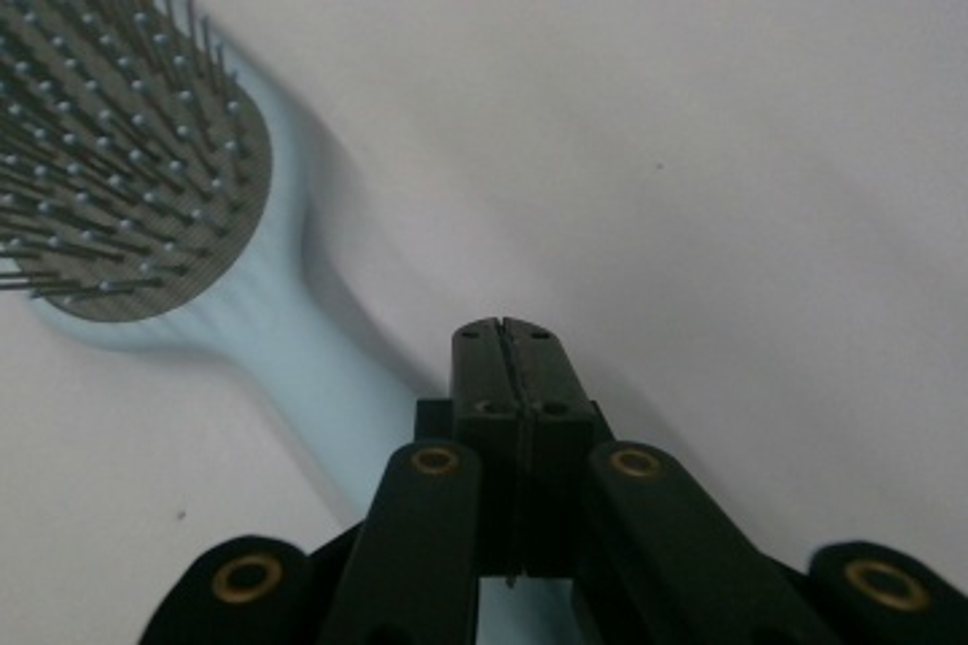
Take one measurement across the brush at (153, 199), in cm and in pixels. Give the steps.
Actual size ≈ 7.9 cm
Edges: (74, 334), (239, 54)
Size in pixels = √((239 − 74)² + (334 − 54)²) = 325 px
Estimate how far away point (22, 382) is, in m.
0.136
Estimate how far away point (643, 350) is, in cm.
12.5
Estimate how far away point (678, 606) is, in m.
0.047
